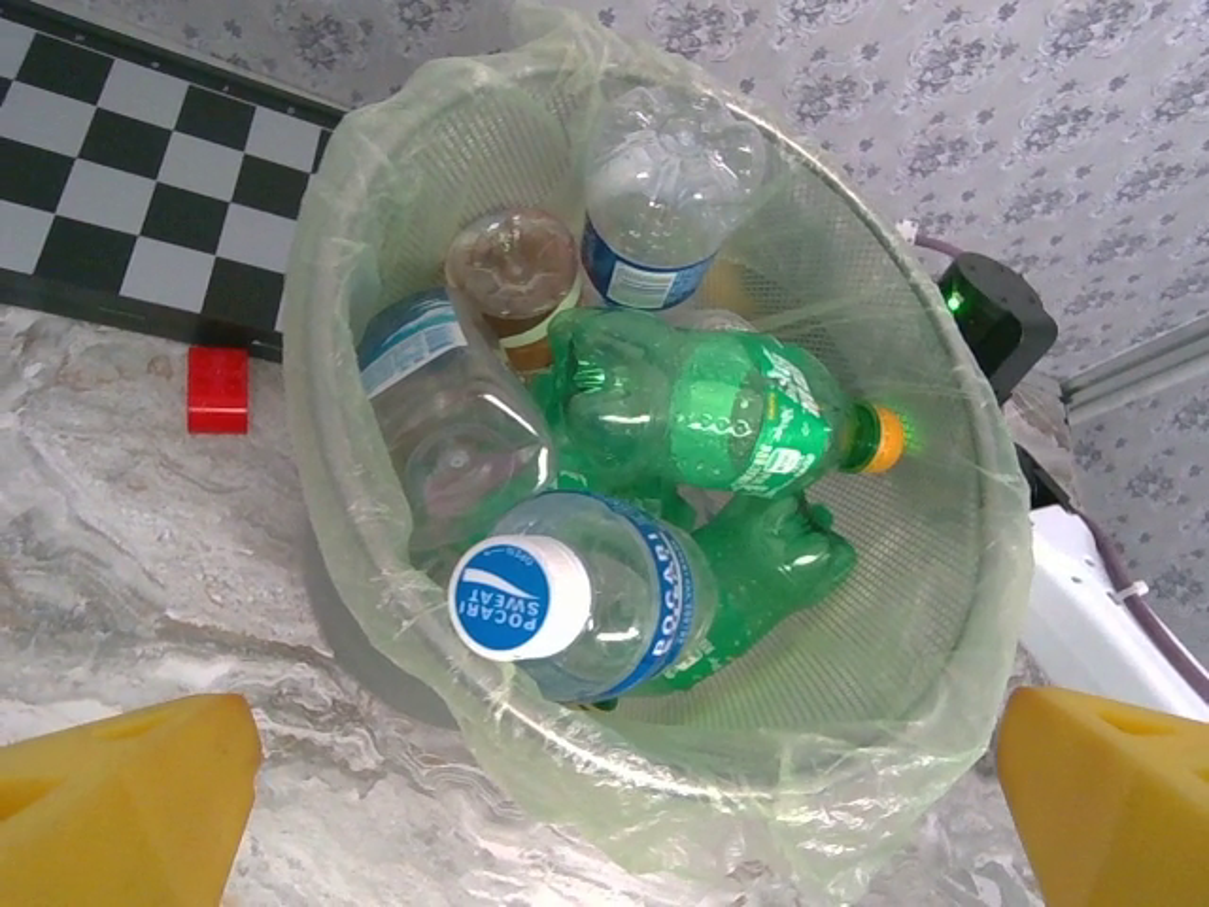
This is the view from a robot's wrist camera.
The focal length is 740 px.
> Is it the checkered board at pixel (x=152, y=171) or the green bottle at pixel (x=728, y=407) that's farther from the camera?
The checkered board, by depth.
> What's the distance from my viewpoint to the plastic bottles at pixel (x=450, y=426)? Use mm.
About 208 mm from the camera.
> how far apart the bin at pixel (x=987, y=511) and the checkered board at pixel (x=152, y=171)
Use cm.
About 48.2 cm apart.
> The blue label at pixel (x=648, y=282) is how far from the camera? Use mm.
I'd say 296 mm.
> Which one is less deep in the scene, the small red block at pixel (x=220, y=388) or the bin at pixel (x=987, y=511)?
The bin sits closer.
